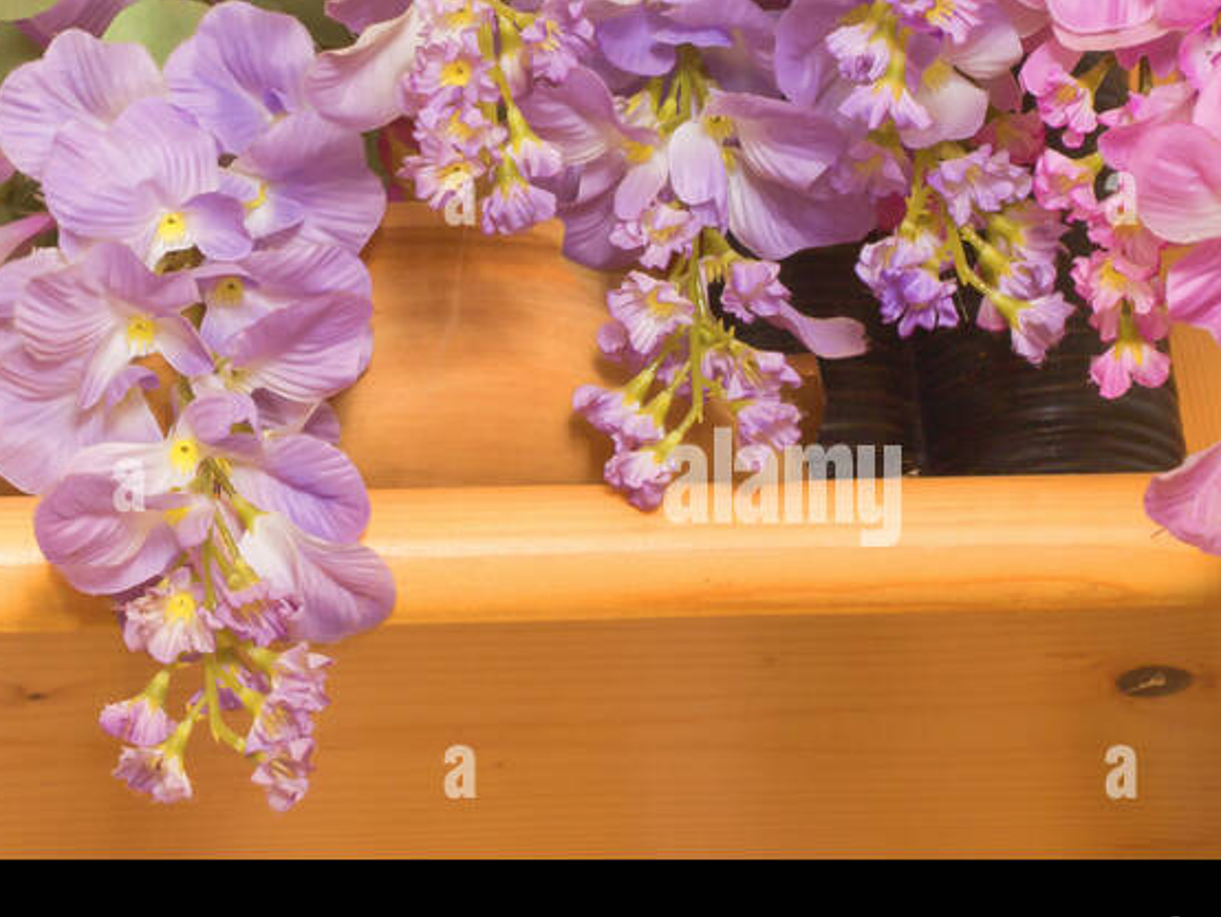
**Question:** Report the depth value at the purple wisteria flower seen at [192, 375].
**Answer:** About 896 millimetres.

